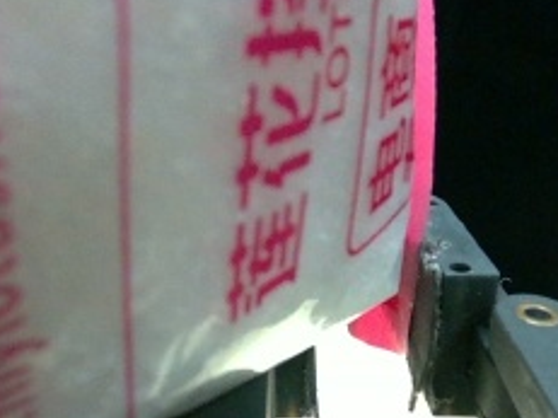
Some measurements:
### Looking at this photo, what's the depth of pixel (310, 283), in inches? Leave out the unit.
2.8

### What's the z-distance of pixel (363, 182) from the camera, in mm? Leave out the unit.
77

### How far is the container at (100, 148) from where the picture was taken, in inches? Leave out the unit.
1.8

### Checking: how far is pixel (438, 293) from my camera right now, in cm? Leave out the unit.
8.1

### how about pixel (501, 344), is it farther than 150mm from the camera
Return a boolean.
False

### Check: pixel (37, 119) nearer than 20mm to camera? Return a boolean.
False

